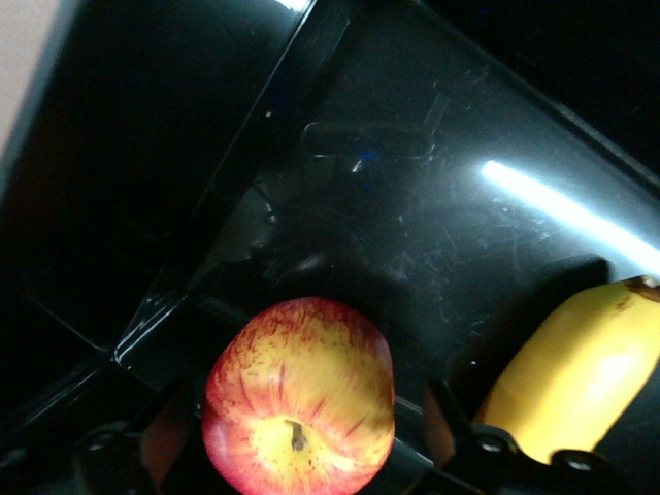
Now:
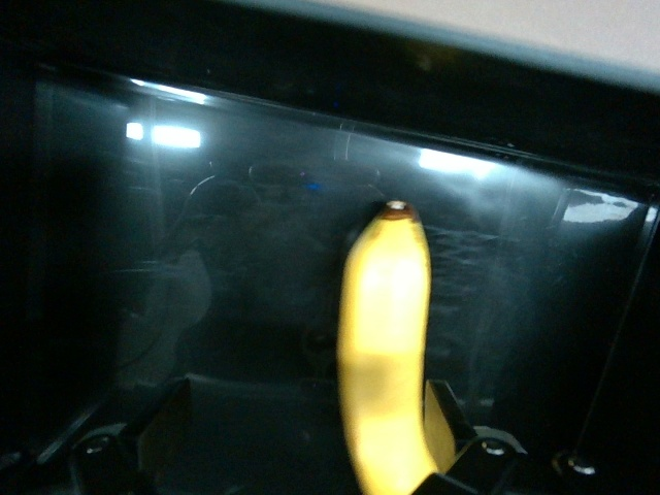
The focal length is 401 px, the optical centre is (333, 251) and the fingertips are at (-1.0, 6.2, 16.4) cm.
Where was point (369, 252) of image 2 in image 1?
[613, 323]
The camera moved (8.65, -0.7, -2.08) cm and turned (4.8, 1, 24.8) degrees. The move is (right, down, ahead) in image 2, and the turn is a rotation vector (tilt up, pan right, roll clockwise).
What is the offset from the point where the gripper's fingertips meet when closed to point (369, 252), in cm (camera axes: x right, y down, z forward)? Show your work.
Match in image 1: (613, 323)
Lens distortion: small
Corrected for the turn = (613, 323) rotated by (-4.8, -1, -24.8) degrees = (616, 233)
Shift in x = 616 − 369 = 247 px
Pixels from centre = 616 − 333 = 283 px
Depth = (focal length × move right − pixels from centre × move ahead) / shift = (401 × 8.65 − 283 × (-2.08)) / 247 = (3468.65 − (-588.64)) / 247 = 4057.29 / 247 = 16.4 cm
Right of the camera = (x − centre x) × depth / focal length = (369 − 333) × 16.4 / 401 = 1.5 cm
Down from the camera = (y − centre y) × depth / focal length = (252 − 251) × 16.4 / 401 = 0.0 cm
Offset = (right, down, depth) − fingertips = (1.5, 0.0, 16.4) − (-1.0, 6.2, 16.4) = (2.5, -6.2, 0.0) cm
Between the fingers? no
